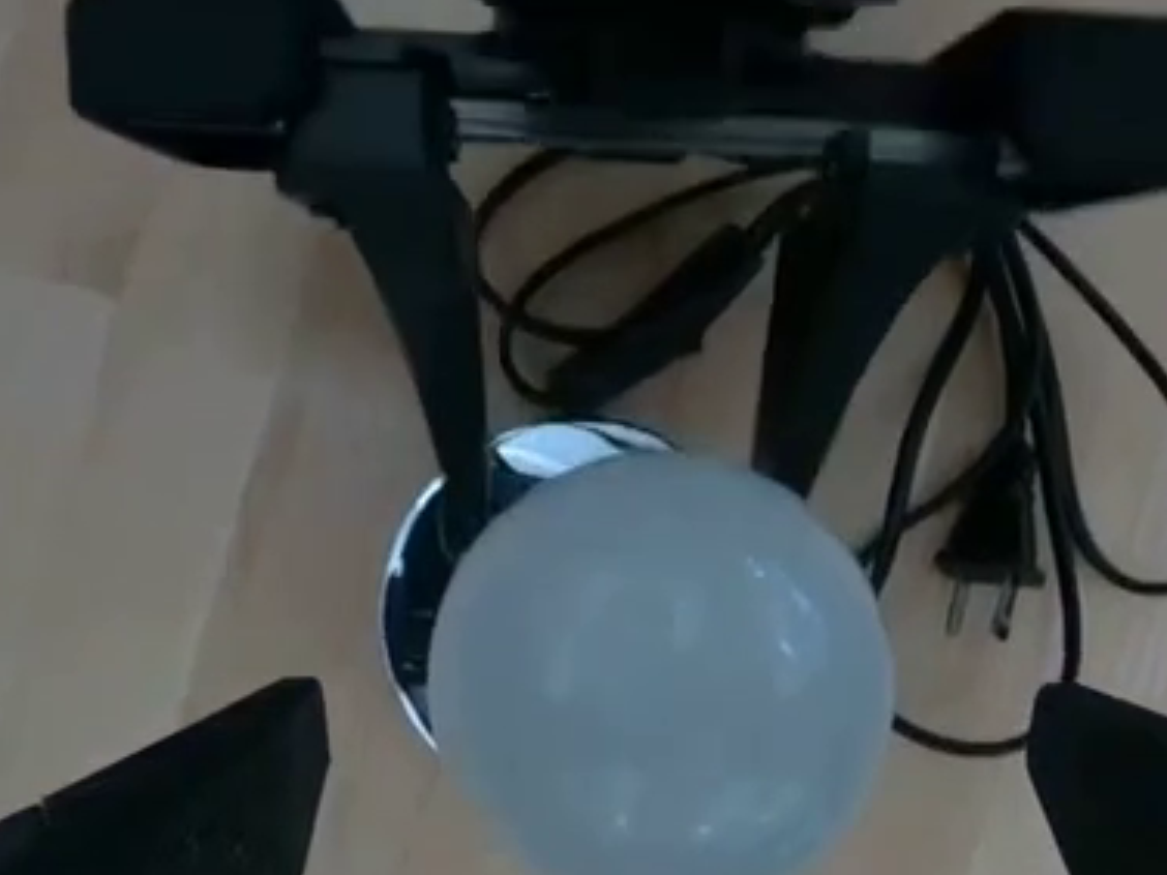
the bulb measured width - 5.6 cm
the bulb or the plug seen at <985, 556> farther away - the plug
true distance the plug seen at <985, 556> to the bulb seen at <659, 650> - 17.7 cm
